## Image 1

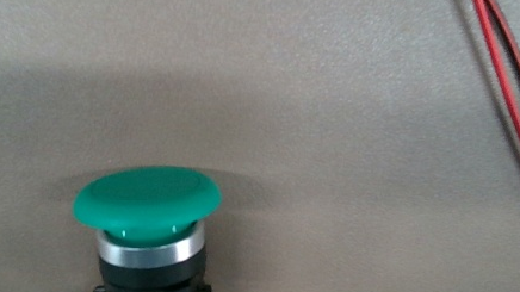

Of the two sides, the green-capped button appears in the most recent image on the left.
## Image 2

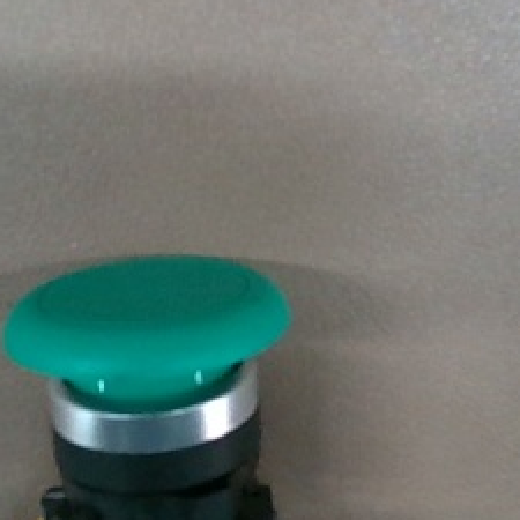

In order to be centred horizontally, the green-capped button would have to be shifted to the right.
